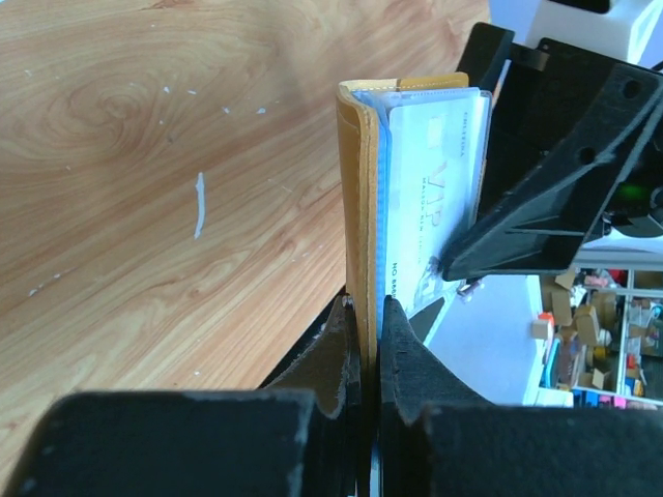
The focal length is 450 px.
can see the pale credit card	Y
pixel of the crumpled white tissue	no crumpled white tissue in view
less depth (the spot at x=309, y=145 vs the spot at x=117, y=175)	the spot at x=117, y=175
